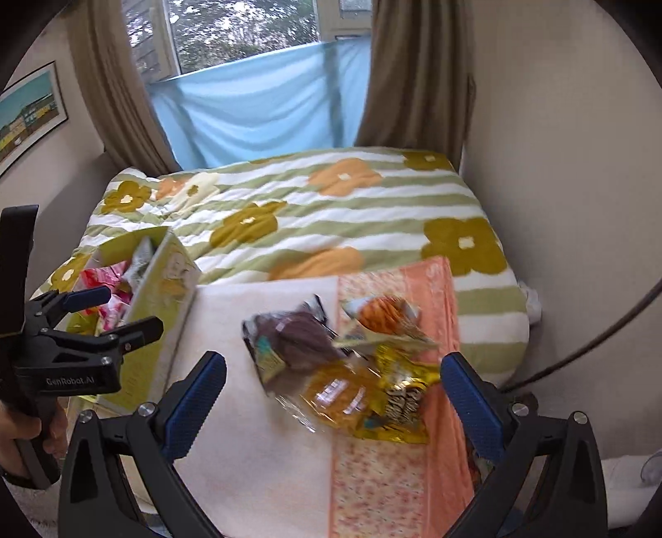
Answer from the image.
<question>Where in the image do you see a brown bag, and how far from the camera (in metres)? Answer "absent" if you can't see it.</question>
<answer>(297, 335), 0.266 m</answer>
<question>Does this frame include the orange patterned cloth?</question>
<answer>Yep.</answer>
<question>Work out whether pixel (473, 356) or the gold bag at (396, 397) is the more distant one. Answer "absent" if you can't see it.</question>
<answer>Probably pixel (473, 356).</answer>
